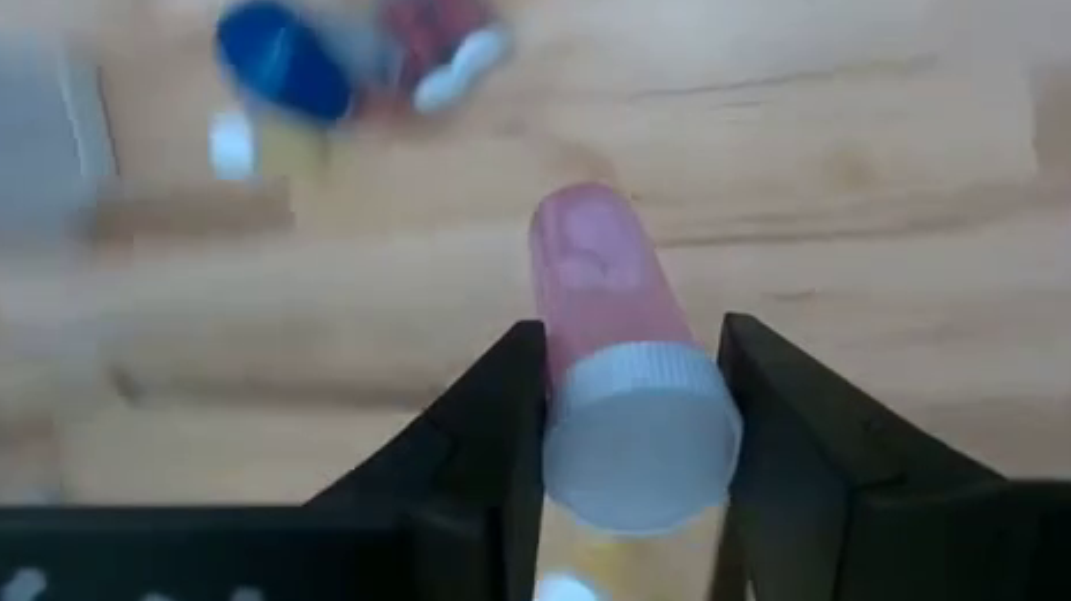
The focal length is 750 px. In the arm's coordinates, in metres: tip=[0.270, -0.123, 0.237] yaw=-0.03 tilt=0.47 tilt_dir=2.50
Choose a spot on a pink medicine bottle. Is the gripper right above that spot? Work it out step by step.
Pink medicine bottle: at (613, 383)
Spot straight below the gripper: (616, 352)
Error right in the image ≈ 0.007 m
Error up in the image ≈ 0.002 m
Image right, in the arm's axes = (cos(yaw), sin(yaw)) = (cos(-0.03), sin(-0.03)) = (1.000, -0.030)
Image up, in the arm's axes = (-sin(yaw), cos(yaw)) = (0.030, 1.000)
Move = error right × image right + error up × image up = 0.007 × (1.000, -0.030) + 0.002 × (0.030, 1.000) = (0.007, 0.002) m
Target = tip + move = (0.270, -0.123) + (0.007, 0.002) = (0.277, -0.121) m
Distance to move = √(0.007² + 0.002²) = 0.007 m
Lined up (within 0.02 m)? 0.007 < 0.02, so yes
